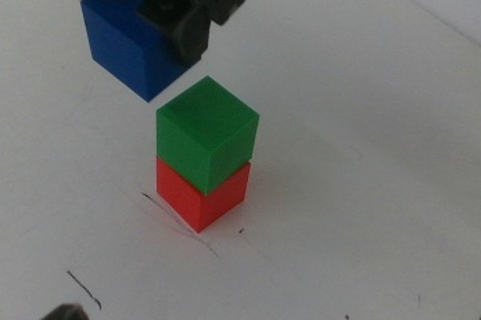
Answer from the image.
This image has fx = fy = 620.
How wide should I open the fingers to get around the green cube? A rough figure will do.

3 in

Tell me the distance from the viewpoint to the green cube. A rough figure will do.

16 in

